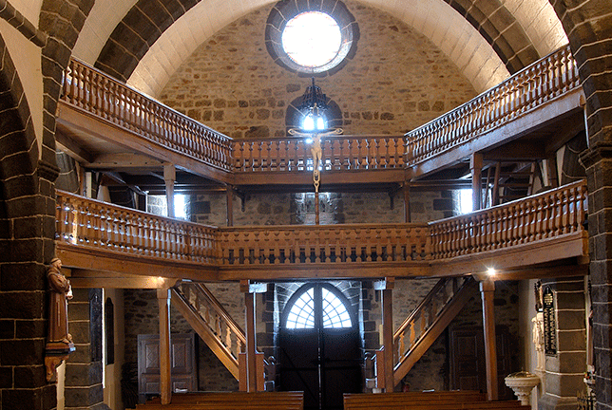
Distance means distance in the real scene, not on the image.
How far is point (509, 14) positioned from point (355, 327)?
8271 millimetres

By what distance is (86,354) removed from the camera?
46.6 feet

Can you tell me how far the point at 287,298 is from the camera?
1959 cm

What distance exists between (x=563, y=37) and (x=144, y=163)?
313 inches

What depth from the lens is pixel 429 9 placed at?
18424 mm

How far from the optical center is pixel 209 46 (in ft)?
65.0

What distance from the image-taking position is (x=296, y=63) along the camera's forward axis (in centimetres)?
1985

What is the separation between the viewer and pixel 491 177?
17503mm

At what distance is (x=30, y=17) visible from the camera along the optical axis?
34.1 feet

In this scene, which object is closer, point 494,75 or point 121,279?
point 121,279

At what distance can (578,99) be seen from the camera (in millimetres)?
11449

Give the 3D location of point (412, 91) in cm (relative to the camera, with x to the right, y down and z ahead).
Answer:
(263, -280, 1974)

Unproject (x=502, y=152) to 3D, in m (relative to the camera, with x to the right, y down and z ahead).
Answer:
(3.68, -0.99, 15.04)

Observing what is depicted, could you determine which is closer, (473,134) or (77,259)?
(77,259)

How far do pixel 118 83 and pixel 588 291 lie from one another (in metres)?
9.12

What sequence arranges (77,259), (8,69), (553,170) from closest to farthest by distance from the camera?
(8,69), (77,259), (553,170)

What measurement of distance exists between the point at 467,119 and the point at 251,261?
197 inches

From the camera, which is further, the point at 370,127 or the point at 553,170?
the point at 370,127

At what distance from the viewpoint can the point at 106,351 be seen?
1704cm

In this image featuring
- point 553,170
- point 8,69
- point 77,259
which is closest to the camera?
point 8,69

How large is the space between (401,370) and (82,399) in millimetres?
6219

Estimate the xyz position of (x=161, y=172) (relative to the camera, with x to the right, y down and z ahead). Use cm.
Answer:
(-295, -67, 1627)

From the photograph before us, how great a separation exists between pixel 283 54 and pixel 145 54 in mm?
4396
